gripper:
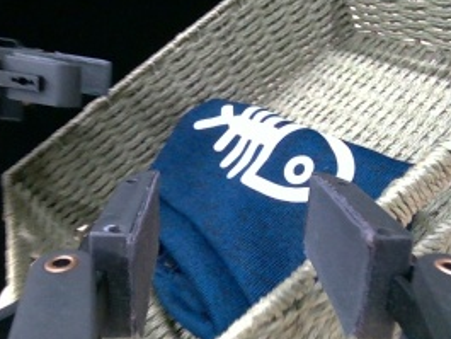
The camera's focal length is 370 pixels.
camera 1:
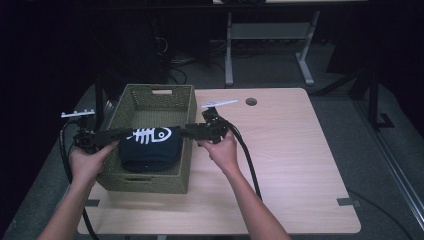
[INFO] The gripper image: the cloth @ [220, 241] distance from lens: 24.5 cm
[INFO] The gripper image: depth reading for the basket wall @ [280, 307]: 13.4 cm
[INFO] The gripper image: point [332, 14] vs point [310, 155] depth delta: 14.9 cm
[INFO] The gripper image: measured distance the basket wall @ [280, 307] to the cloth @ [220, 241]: 11.3 cm
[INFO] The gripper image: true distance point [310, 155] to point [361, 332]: 19.0 cm
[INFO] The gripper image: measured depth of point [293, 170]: 25.9 cm
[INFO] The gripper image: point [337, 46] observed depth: 42.6 cm
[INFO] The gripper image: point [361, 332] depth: 7.7 cm
